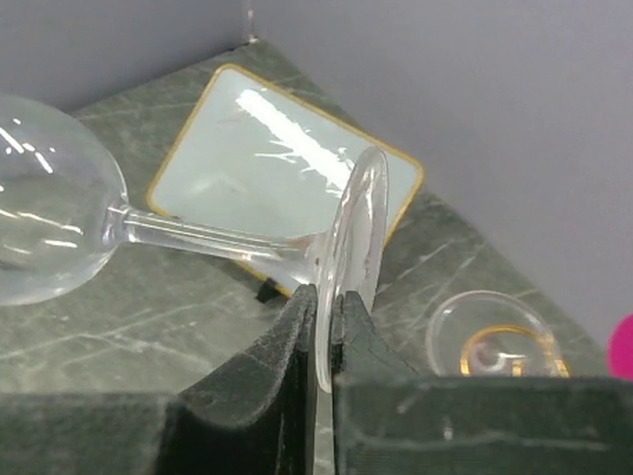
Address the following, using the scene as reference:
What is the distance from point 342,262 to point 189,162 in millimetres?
572

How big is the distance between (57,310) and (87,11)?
0.423m

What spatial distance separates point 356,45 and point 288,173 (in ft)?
0.787

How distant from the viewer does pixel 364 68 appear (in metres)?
0.777

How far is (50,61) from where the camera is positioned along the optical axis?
79.5cm

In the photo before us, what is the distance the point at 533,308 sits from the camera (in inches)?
26.86

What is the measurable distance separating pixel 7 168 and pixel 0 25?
0.693 meters

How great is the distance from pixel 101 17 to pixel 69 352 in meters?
0.480

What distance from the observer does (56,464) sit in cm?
3.3

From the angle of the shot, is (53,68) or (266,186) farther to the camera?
(53,68)

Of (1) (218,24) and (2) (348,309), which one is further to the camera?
(1) (218,24)

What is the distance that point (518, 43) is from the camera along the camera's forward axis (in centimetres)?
54.6

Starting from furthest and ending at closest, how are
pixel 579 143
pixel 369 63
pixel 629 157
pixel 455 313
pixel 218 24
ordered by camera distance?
pixel 218 24
pixel 369 63
pixel 579 143
pixel 629 157
pixel 455 313

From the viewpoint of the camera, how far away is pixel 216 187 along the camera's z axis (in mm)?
683

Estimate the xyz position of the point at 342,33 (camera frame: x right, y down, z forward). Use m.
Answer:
(0.038, -0.293, 0.778)

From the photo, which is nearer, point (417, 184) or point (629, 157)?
point (629, 157)

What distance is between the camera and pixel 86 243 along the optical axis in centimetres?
17.1

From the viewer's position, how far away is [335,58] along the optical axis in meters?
0.824

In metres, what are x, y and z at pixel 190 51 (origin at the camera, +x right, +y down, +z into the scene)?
(-0.213, -0.316, 0.937)

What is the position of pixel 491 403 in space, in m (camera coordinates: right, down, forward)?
(0.011, 0.011, 0.034)

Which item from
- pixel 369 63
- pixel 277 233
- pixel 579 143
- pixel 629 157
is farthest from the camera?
pixel 369 63

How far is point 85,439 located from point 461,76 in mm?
659

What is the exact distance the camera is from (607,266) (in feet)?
1.932
